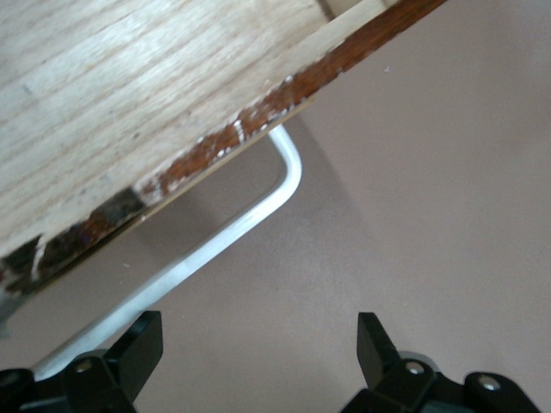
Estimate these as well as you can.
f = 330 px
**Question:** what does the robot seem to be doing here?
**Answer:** it seems to be opening or closing a drawer.

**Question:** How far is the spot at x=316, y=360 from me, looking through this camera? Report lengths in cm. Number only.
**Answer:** 31.4

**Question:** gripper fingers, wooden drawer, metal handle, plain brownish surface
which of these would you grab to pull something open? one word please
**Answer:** handle

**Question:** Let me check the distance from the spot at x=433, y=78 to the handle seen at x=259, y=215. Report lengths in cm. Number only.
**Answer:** 28.9

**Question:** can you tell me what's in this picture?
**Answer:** a close view of a light wooden drawer-like piece with a worn brown edge and a silvery bar handle, with black gripper fingers at the bottom and a plain brownish surface behind.

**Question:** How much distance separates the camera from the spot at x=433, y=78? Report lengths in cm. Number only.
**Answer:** 33.5

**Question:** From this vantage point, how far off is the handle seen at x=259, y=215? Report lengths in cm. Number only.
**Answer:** 14.0

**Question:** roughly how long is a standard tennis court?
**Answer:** about 24 metres

